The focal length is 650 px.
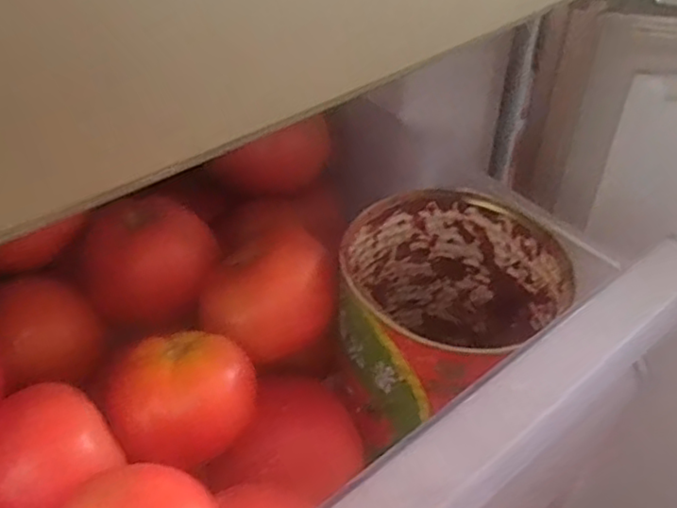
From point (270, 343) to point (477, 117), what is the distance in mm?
186

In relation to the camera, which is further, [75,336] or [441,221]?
[441,221]

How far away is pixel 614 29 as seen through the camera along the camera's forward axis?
29.9 centimetres

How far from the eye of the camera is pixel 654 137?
0.314m

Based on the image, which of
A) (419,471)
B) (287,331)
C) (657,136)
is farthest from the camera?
(657,136)

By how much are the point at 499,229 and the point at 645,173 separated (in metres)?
0.077

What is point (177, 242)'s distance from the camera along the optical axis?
30.6 centimetres

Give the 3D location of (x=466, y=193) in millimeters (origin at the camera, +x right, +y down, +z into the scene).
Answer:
(62, -29, 318)

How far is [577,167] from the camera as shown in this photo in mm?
348

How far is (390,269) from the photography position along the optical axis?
347 mm

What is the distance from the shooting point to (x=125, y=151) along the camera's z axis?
939 mm

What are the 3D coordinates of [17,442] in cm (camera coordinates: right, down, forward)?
(-11.3, 6.7, 22.5)

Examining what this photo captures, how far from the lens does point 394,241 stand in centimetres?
33.4

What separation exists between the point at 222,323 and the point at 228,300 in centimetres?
1.0

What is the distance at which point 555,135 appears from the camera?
0.352 metres

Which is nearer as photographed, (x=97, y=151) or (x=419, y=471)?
(x=419, y=471)

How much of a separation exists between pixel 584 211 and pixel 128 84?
729 millimetres

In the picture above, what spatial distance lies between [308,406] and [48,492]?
0.111 m

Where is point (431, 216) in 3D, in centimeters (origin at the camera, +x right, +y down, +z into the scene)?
(4.6, -1.9, 33.0)

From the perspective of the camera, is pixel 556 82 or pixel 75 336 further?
pixel 556 82

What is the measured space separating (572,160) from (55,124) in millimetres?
723

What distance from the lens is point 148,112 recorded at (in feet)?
3.035

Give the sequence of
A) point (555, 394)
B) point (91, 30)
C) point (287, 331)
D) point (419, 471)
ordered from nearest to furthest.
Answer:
point (419, 471)
point (555, 394)
point (287, 331)
point (91, 30)
